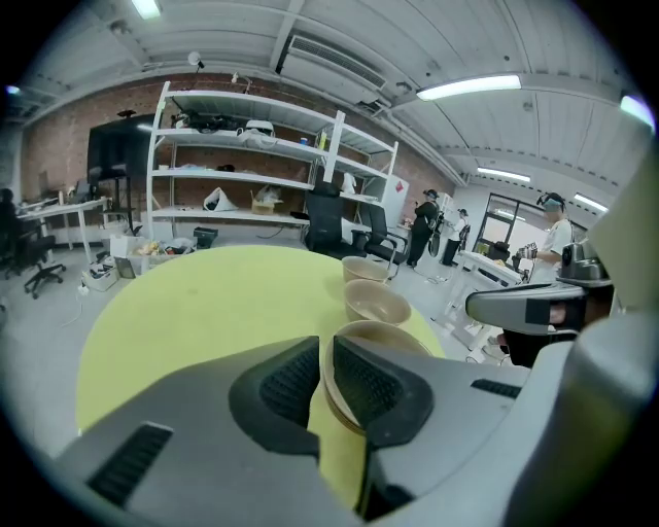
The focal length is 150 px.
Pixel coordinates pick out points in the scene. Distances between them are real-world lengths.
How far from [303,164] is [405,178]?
2497mm

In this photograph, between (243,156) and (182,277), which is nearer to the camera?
(182,277)

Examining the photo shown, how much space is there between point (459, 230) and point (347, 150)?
12.554 ft

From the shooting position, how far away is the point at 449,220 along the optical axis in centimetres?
425.2

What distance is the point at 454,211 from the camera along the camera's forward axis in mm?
4258

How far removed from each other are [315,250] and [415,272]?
7.963ft

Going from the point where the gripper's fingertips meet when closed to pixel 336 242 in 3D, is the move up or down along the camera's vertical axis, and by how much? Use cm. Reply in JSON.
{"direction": "up", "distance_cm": 28.6}

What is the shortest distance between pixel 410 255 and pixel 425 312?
1695mm

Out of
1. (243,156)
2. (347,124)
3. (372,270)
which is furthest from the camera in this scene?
(347,124)

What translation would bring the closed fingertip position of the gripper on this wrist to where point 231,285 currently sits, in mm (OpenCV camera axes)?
(-211, -2, 187)

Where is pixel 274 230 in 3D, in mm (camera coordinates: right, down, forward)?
(-869, -514, 2444)

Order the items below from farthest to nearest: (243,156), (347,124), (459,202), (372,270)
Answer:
(459,202)
(347,124)
(243,156)
(372,270)

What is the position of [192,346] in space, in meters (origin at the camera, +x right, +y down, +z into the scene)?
(-0.188, 0.118, 0.160)

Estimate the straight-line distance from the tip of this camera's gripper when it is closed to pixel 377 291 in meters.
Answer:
0.211

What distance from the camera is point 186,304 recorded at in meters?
0.216

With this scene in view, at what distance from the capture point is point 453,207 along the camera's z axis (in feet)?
14.237

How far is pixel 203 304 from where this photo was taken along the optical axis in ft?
0.758

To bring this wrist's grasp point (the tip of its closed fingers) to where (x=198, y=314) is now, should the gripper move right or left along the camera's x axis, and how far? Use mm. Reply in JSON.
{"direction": "left", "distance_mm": 223}

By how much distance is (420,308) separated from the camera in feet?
5.964

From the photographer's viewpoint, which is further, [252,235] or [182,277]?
[252,235]

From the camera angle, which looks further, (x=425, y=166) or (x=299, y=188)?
(x=425, y=166)

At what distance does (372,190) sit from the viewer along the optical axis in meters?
2.593

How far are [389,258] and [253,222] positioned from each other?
203.0 cm

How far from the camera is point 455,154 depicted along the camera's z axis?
112.53 inches

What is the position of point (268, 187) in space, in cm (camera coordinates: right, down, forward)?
(-75.0, -93.1, 179.5)

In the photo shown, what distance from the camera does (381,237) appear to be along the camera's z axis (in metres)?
1.900

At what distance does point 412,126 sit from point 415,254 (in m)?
2.965
